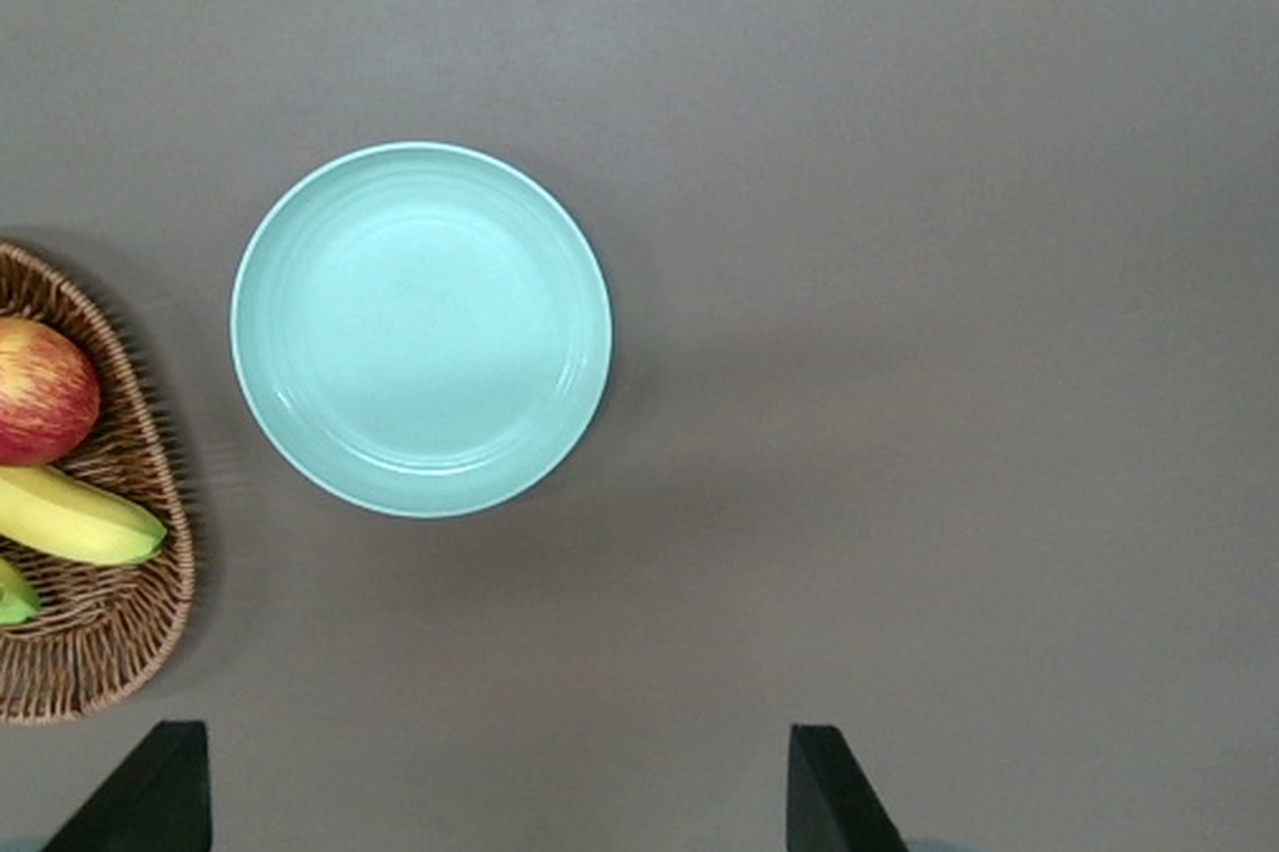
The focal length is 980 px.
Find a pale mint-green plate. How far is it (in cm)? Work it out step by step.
Location: (418, 302)
Edges: (233, 329), (610, 329)
Apparent span = 610 - 233 = 377 px
True span ≈ 19.6 cm
Distance = focal length * true span / apparent span = 980 * 19.6 / 377 = 50.9 cm
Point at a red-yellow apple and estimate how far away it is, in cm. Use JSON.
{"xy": [13, 395], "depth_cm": 46.3}
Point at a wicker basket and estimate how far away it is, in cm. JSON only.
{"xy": [109, 623], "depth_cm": 55.1}
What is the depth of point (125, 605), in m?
0.550
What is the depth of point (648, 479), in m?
0.552
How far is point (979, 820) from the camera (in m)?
0.599
